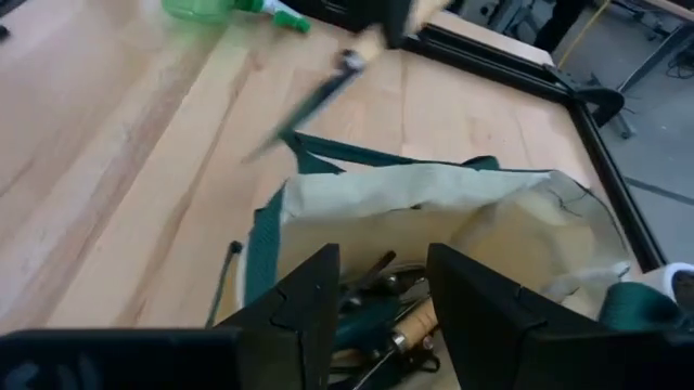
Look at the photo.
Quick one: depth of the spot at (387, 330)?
approx. 0.234 m
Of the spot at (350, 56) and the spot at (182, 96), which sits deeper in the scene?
the spot at (182, 96)
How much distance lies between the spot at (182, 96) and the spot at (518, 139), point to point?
approx. 0.427 m
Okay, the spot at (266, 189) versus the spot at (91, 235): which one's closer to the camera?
the spot at (91, 235)
